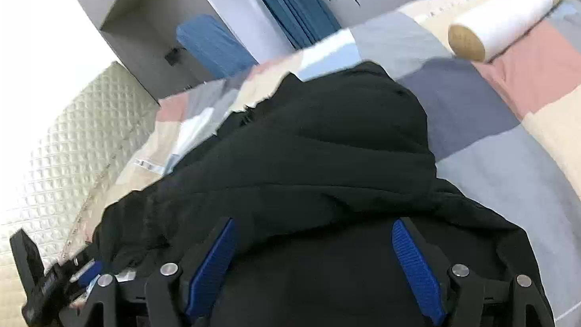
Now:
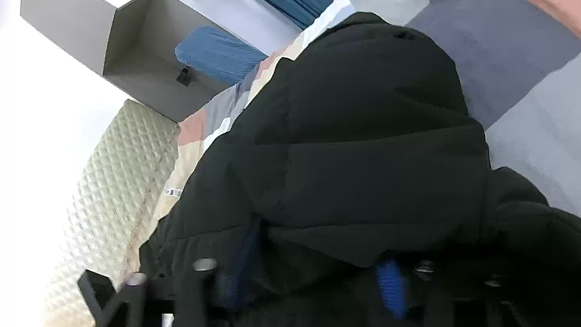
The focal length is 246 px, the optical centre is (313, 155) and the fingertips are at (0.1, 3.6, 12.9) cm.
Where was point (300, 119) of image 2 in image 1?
[331, 128]
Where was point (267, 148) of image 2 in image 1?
[305, 139]
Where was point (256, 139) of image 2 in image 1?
[297, 132]
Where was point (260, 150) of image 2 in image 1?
[299, 140]
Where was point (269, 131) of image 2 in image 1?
[307, 130]
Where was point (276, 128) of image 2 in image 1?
[312, 129]
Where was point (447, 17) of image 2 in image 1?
[431, 83]
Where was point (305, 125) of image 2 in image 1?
[334, 132]
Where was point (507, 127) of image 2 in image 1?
[452, 162]
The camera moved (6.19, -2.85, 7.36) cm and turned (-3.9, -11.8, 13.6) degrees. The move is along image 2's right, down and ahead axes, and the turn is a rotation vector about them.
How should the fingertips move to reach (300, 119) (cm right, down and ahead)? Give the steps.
Match in image 1: (331, 128)
Lens distortion: small
With the camera's turn undone = (331, 128) rotated by (3.9, 11.8, -13.6) degrees = (374, 100)
Parallax in x = 374 - 300 = 74 px
Pixels from centre = 374 - 313 = 61 px
Depth = (focal length * move right - pixels from centre * move ahead) / parallax = (246 * 6.19 - 61 * 7.36) / 74 = (1522.74 - 448.96) / 74 = 1073.78 / 74 = 14.5 cm
Right of the camera = (x - centre x) * depth / focal length = (300 - 313) * 14.5 / 246 = -0.8 cm
Down from the camera = (y - centre y) * depth / focal length = (119 - 155) * 14.5 / 246 = -2.1 cm
From the fingertips = (right, down, depth) - fingertips = (-0.8, -2.1, 14.5) - (0.1, 3.6, 12.9) = (-0.9, -5.7, 1.6) cm
Between the fingers? no
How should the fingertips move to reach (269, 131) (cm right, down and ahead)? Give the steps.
Match in image 1: (307, 130)
Lens distortion: small
With the camera's turn undone = (307, 130) rotated by (3.9, 11.8, -13.6) degrees = (350, 109)
Parallax in x = 350 - 269 = 81 px
Pixels from centre = 350 - 313 = 37 px
Depth = (focal length * move right - pixels from centre * move ahead) / parallax = (246 * 6.19 - 37 * 7.36) / 81 = (1522.74 - 272.32) / 81 = 1250.42 / 81 = 15.4 cm
Right of the camera = (x - centre x) * depth / focal length = (269 - 313) * 15.4 / 246 = -2.8 cm
Down from the camera = (y - centre y) * depth / focal length = (131 - 155) * 15.4 / 246 = -1.5 cm
From the fingertips = (right, down, depth) - fingertips = (-2.8, -1.5, 15.4) - (0.1, 3.6, 12.9) = (-2.9, -5.1, 2.5) cm
Between the fingers? no
